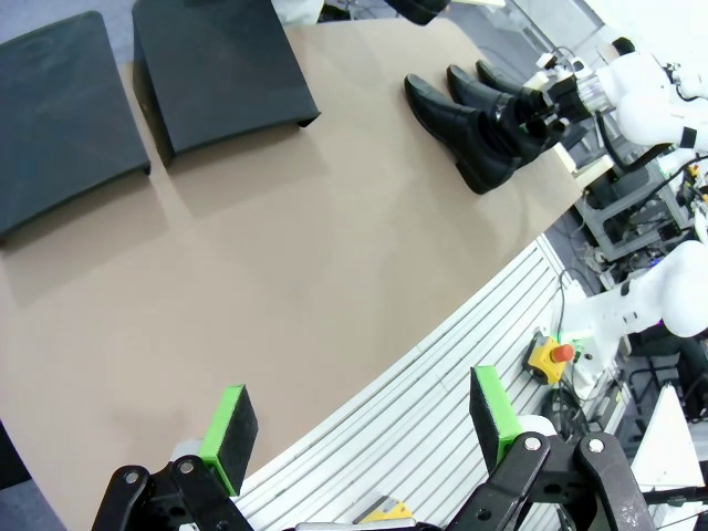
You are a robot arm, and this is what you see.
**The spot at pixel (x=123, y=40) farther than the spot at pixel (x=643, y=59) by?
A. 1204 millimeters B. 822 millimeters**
B

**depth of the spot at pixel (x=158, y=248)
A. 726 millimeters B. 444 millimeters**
B

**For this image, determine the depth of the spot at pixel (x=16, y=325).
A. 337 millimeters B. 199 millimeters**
A

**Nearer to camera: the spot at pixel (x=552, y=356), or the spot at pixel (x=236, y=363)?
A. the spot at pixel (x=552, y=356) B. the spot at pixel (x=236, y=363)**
B

